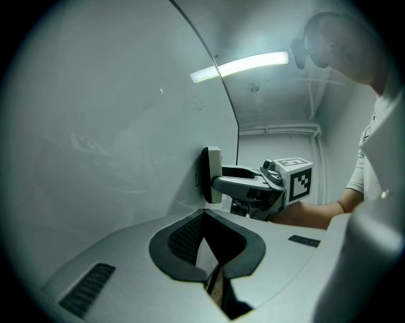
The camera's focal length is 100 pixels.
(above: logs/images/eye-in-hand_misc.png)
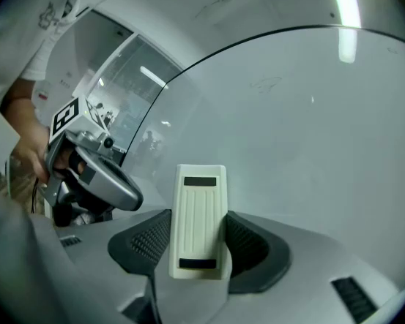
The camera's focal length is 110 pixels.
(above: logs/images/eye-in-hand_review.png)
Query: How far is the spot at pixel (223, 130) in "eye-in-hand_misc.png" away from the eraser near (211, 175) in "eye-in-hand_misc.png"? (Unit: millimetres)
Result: Roughly 223 millimeters.
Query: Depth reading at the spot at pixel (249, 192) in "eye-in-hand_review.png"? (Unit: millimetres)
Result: 115 millimeters or so.
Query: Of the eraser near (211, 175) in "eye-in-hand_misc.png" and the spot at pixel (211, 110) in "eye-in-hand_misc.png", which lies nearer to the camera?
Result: It's the eraser near (211, 175) in "eye-in-hand_misc.png".
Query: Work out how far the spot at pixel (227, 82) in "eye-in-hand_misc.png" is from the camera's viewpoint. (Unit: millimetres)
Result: Approximately 1439 millimeters.
